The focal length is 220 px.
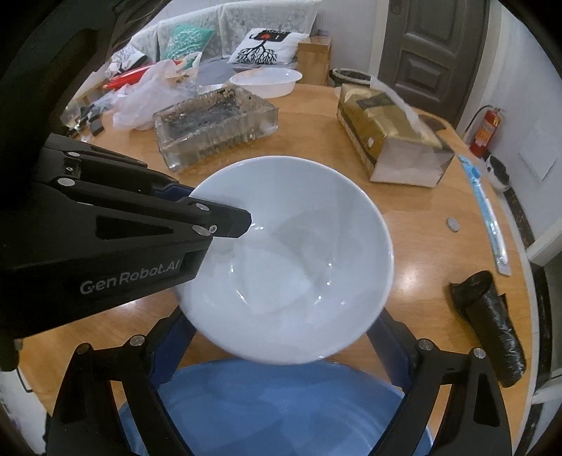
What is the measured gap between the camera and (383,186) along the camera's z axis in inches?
8.52

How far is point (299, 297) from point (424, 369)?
0.312 feet

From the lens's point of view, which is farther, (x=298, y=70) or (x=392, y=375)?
(x=298, y=70)

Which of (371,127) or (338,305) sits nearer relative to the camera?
(338,305)

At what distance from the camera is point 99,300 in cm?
3.7

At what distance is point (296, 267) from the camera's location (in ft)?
0.495

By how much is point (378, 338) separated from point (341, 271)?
0.057 meters

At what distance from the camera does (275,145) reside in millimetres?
255

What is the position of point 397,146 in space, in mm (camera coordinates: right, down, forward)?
(112, -89, 170)

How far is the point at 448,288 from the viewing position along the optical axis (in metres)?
0.152

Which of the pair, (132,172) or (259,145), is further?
(259,145)

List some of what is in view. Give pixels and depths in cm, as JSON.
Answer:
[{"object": "blue plate", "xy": [277, 407], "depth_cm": 10.7}]

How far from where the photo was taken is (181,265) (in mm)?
65

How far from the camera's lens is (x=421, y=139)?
163 millimetres

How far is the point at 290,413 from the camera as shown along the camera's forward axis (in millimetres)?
105

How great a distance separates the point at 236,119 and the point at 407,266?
234 mm

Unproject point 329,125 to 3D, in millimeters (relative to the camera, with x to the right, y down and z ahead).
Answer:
(75, -170, 285)

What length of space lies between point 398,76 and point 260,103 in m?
1.795
